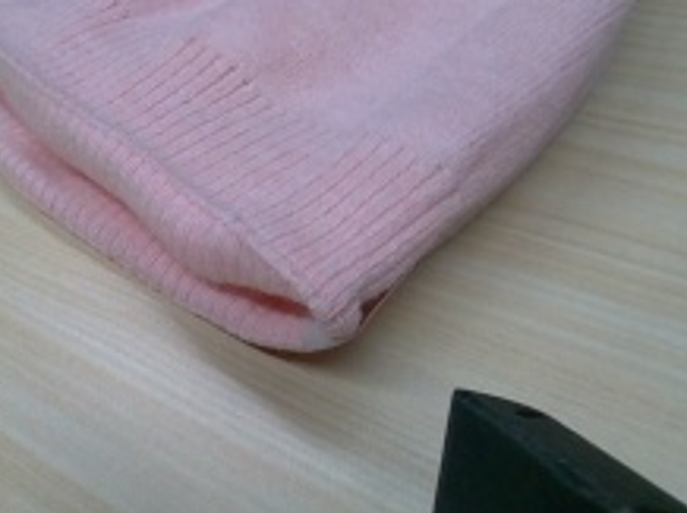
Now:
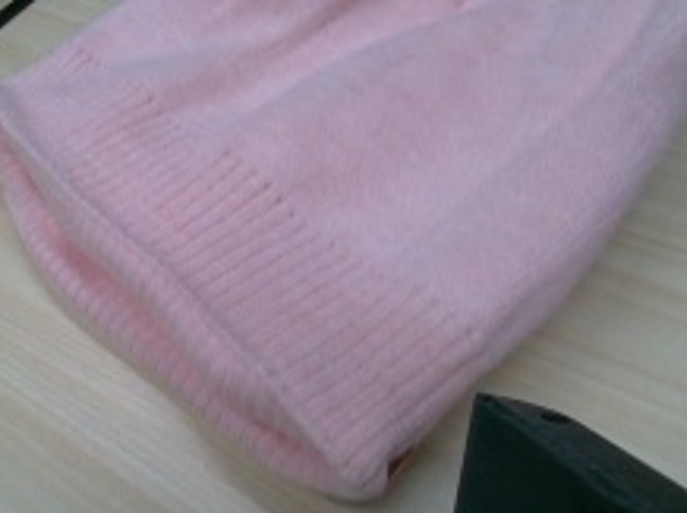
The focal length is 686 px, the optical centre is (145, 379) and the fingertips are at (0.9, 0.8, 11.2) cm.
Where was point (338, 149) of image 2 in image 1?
[304, 33]
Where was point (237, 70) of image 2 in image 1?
out of view
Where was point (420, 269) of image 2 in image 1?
[388, 122]
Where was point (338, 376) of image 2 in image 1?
[307, 220]
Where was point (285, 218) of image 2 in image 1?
[251, 98]
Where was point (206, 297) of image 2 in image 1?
[172, 166]
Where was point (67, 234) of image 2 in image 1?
[33, 133]
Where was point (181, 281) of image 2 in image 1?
[146, 152]
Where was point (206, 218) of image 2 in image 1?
[172, 100]
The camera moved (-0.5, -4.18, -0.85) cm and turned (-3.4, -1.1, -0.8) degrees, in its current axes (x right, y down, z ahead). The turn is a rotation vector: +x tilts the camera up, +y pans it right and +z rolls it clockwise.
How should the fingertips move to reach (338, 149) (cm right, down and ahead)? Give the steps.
Same point in image 1: (304, 33)
Lens distortion: small
Without the rotation = (304, 33) rotated by (3.4, 1.1, 0.8) degrees = (329, -19)
Disparity in y = -19 − 149 = -168 px
Pixels from centre = -19 − 379 = -398 px
Depth = (focal length × move down − pixels from centre × move ahead) / disparity = (686 × (-4.18) − (-398) × (-0.85)) / (-168) = (-2867.48 − 338.3) / (-168) = -3205.78 / (-168) = 19.1 cm
Right of the camera = (x − centre x) × depth / focal length = (338 − 145) × 19.1 / 686 = 5.4 cm
Down from the camera = (y − centre y) × depth / focal length = (149 − 379) × 19.1 / 686 = -6.4 cm
Offset = (right, down, depth) − fingertips = (5.4, -6.4, 19.1) − (0.9, 0.8, 11.2) = (4.5, -7.2, 7.9) cm
Between the fingers? no
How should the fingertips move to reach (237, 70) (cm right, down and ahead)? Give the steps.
Same point in image 1: out of view, so can't triangulate
Estimated depth ≈ 22.2 cm
Right of the camera = (x − centre x) × depth / focal length = (237 − 145) × 22.2 / 686 = 3.0 cm
Down from the camera = (y − centre y) × depth / focal length = (70 − 379) × 22.2 / 686 = -10.0 cm
Offset = (right, down, depth) − fingertips = (3.0, -10.0, 22.2) − (0.9, 0.8, 11.2) = (2.1, -10.8, 11.0) cm
Between the fingers? no
